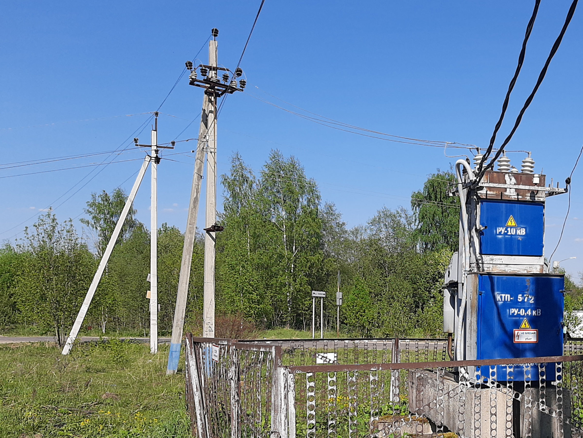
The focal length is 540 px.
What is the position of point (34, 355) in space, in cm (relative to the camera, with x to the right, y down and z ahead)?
(-820, 437, 1742)

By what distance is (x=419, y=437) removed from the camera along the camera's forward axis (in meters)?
6.32

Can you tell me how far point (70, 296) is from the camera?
65.4ft

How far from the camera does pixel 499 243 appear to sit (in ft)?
23.7

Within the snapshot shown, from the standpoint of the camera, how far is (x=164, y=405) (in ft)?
30.9

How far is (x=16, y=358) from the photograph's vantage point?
16340 mm

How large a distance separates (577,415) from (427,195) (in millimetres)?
33674

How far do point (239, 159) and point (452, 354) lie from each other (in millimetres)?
30842

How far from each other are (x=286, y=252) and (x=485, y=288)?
2757 centimetres

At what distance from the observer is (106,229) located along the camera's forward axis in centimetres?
4768

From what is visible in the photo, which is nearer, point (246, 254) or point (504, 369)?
point (504, 369)

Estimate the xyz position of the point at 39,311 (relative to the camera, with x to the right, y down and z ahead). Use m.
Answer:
(-9.08, 3.32, 19.64)

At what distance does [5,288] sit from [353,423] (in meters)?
35.5

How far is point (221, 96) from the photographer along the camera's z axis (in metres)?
13.5

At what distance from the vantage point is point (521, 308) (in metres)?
7.02

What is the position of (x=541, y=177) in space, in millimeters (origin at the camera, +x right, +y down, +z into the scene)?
(3516, -585, 7478)

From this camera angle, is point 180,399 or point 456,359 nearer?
point 456,359

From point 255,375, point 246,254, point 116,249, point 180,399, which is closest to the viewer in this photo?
point 255,375

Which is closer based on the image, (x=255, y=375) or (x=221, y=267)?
(x=255, y=375)

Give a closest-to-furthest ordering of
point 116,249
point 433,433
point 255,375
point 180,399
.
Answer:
point 255,375
point 433,433
point 180,399
point 116,249

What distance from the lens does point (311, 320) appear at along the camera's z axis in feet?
122

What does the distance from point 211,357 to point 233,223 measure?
1132 inches

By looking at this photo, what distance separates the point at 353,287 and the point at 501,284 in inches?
946
